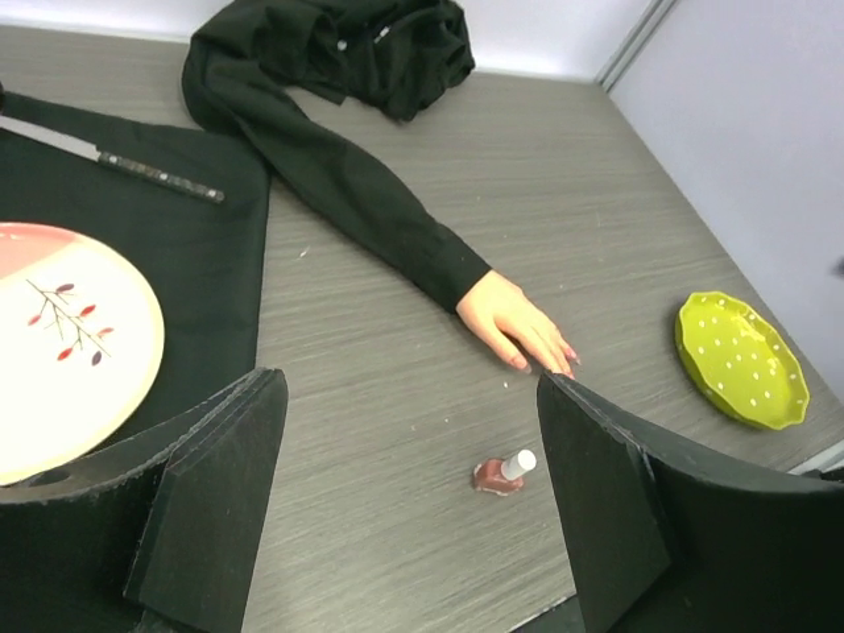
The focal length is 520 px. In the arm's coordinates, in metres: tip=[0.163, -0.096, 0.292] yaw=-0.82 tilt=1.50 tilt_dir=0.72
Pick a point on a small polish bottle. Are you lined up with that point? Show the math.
Small polish bottle: at (496, 475)
Going straight down, the gripper lands at: (278, 559)
Gap right in the image ~ 0.164 m
Gap up in the image ~ 0.069 m
Image right, in the arm's axes = (cos(yaw), sin(yaw)) = (cos(-0.82), sin(-0.82)) = (0.682, -0.731)
Image up, in the arm's axes = (-sin(yaw), cos(yaw)) = (0.731, 0.682)
Move = gap right * image right + gap up * image up = 0.164 * (0.682, -0.731) + 0.069 * (0.731, 0.682) = (0.162, -0.073) m
New position = tip + move = (0.163, -0.096) + (0.162, -0.073) = (0.325, -0.169) m
Distance to move = sqrt(0.162**2 + (-0.073)**2) = 0.178 m
Lined up (within 0.02 m)? 0.178 >= 0.02, so no
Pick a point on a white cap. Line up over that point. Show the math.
White cap: at (522, 462)
Going straight down, the gripper lands at: (278, 559)
Gap right in the image ~ 0.166 m
Gap up in the image ~ 0.067 m
Image right, in the arm's axes = (cos(yaw), sin(yaw)) = (cos(-0.82), sin(-0.82)) = (0.682, -0.731)
Image up, in the arm's axes = (-sin(yaw), cos(yaw)) = (0.731, 0.682)
Move = gap right * image right + gap up * image up = 0.166 * (0.682, -0.731) + 0.067 * (0.731, 0.682) = (0.162, -0.076) m
New position = tip + move = (0.163, -0.096) + (0.162, -0.076) = (0.325, -0.172) m
Distance to move = sqrt(0.162**2 + (-0.076)**2) = 0.179 m
Already lined up (within 0.02 m)? 0.179 >= 0.02, so no
